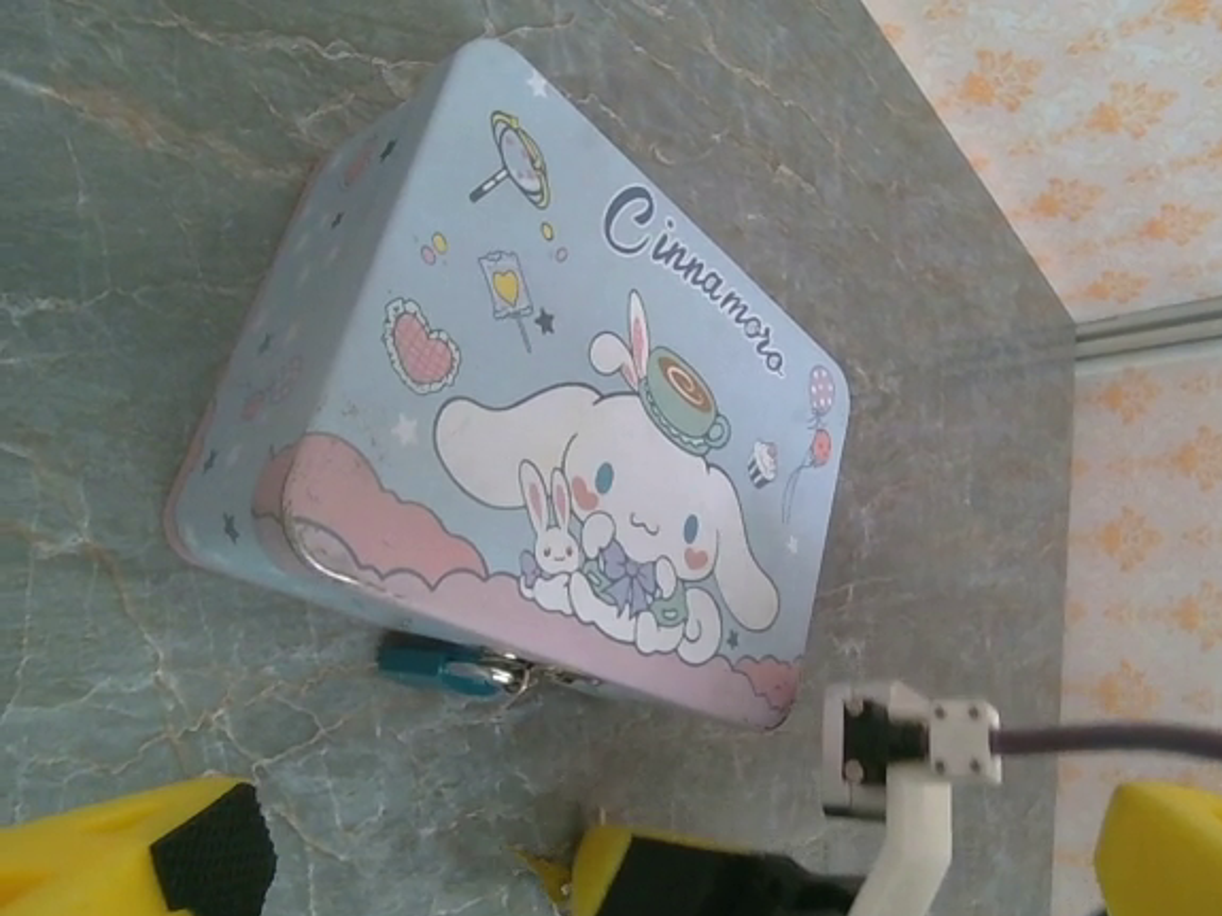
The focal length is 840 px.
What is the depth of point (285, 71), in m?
0.23
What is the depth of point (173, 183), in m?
0.21
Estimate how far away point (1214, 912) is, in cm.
7.5
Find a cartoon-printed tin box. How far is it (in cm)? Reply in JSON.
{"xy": [513, 419], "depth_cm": 18.8}
